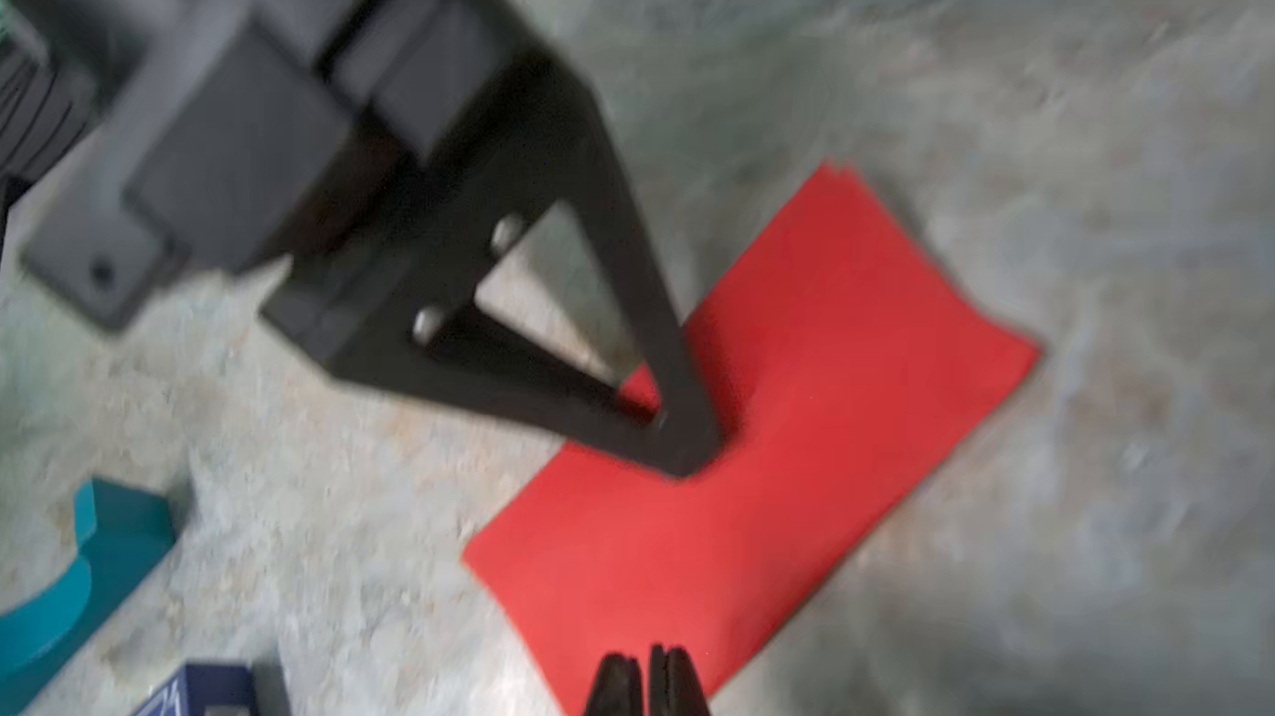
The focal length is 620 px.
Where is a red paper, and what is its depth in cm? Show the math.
Location: (855, 369)
Edges: (540, 667), (931, 263)
Apparent span = sqrt((931 - 540)^2 + (667 - 263)^2) = 562 px
Real span: about 11.8 cm
Distance = focal length * real span / apparent span = 620 * 11.8 / 562 = 13.0 cm
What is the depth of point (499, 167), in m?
0.097
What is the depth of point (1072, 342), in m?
0.121
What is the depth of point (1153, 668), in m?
0.096
